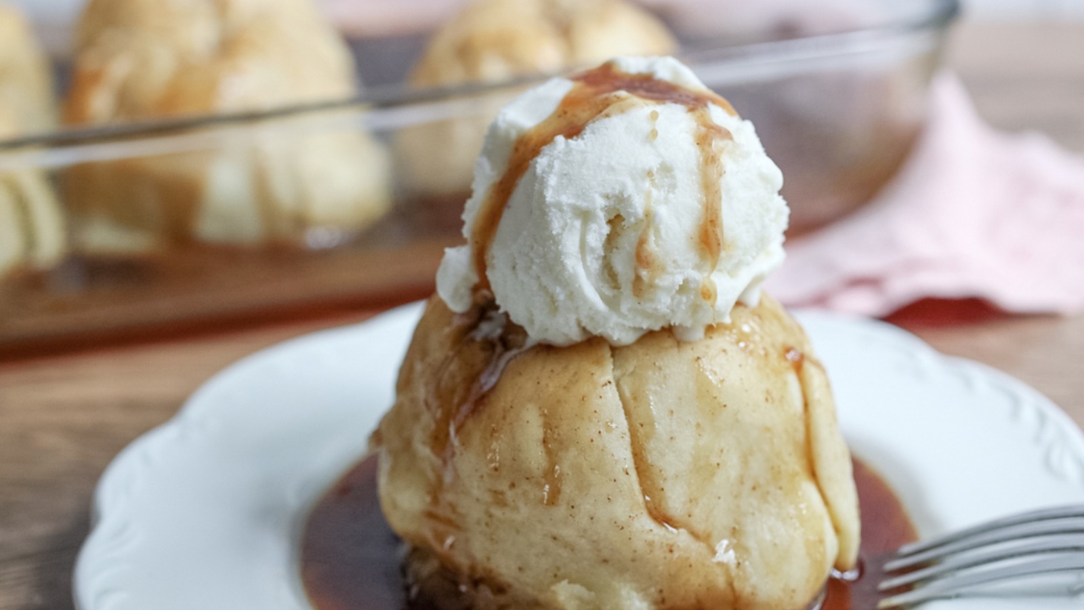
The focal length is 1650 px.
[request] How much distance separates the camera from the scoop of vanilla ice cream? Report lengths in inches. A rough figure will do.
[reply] 12 in.
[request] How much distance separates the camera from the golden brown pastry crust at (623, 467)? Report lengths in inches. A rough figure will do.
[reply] 12 in.
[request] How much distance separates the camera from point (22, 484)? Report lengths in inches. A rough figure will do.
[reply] 15 in.
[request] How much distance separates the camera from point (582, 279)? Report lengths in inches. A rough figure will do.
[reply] 12 in.
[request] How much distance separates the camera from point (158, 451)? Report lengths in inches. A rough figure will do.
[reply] 14 in.
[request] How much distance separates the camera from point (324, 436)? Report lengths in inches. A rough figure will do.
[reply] 15 in.
